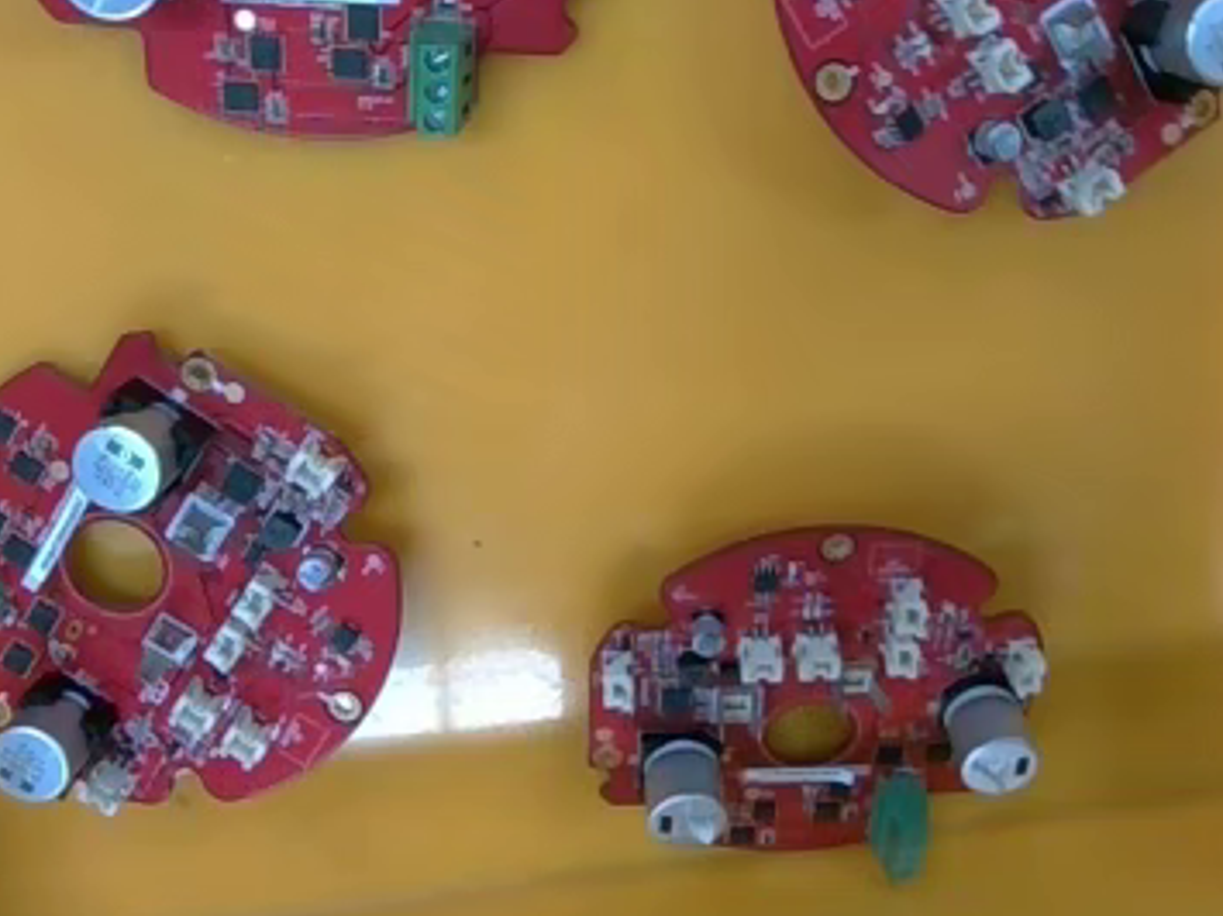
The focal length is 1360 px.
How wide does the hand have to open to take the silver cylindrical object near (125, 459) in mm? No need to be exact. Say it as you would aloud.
twenty millimetres
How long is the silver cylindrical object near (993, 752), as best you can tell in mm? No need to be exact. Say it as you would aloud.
twenty millimetres
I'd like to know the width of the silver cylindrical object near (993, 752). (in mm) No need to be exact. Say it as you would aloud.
fourteen millimetres
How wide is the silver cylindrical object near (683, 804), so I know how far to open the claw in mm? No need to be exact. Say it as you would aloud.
fourteen millimetres
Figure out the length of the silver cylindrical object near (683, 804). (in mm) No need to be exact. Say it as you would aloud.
twenty-one millimetres
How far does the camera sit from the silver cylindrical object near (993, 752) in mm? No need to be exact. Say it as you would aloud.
two hundred sixty-four millimetres
